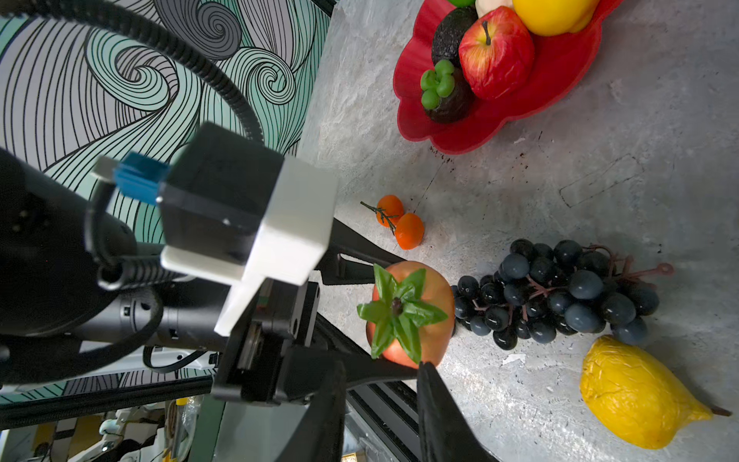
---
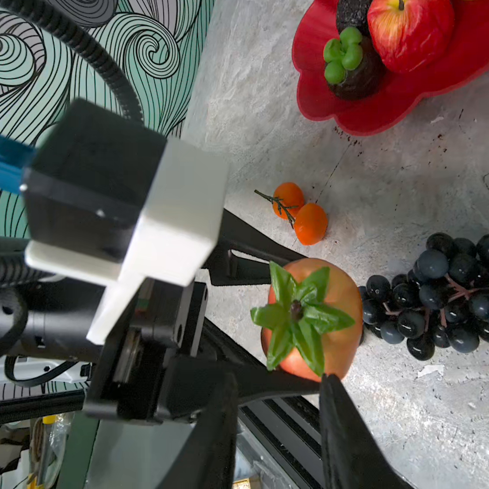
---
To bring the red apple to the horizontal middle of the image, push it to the left.
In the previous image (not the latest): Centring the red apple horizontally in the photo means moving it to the left.
